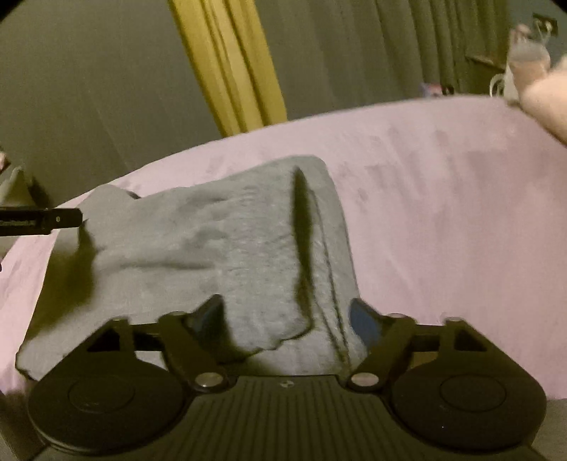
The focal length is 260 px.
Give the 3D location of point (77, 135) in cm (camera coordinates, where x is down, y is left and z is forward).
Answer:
(-56.6, 103.3, 98.5)

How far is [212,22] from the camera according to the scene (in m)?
0.76

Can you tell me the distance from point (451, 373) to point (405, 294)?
0.15 meters

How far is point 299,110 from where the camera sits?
1.07 metres

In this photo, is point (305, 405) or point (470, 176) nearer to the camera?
point (305, 405)

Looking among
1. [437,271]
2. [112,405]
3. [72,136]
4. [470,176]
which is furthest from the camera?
[72,136]

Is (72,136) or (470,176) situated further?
(72,136)

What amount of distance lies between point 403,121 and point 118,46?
3.883ft

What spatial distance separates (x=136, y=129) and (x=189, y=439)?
1.34 m

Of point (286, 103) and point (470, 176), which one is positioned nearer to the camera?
point (470, 176)

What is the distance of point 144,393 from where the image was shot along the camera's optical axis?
4.8 cm

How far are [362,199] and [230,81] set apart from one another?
3.259ft

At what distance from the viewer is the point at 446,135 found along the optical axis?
318 millimetres

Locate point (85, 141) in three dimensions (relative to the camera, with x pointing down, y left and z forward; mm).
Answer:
(-535, 993, 1021)

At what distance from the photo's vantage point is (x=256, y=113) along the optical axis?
3.483 ft

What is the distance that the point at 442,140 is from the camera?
309 millimetres

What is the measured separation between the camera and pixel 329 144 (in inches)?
14.76

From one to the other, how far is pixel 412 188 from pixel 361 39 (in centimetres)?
102.3

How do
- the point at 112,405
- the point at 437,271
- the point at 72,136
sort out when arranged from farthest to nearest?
the point at 72,136, the point at 437,271, the point at 112,405

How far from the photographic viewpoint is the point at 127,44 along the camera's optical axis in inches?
29.44

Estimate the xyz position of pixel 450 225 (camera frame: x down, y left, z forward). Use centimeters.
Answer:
(-1.8, -17.0, 21.5)

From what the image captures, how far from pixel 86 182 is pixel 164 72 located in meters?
0.78

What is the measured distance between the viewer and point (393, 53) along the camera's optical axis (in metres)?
0.87
